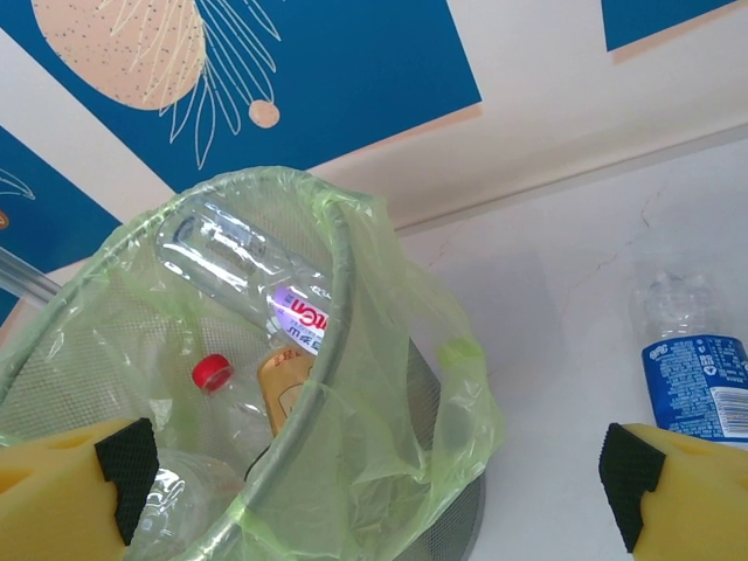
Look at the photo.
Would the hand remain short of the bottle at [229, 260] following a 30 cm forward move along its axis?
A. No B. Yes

A. No

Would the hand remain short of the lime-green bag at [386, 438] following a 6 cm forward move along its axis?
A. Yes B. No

A. Yes

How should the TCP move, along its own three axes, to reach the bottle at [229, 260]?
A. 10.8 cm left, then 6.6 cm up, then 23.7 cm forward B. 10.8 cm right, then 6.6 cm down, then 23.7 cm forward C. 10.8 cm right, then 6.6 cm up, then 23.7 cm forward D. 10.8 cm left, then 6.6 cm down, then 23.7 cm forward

D. 10.8 cm left, then 6.6 cm down, then 23.7 cm forward

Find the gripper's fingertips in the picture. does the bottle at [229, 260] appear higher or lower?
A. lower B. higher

B. higher

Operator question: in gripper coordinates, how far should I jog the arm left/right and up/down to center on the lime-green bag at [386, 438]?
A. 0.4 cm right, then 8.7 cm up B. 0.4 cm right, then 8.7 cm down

B. 0.4 cm right, then 8.7 cm down

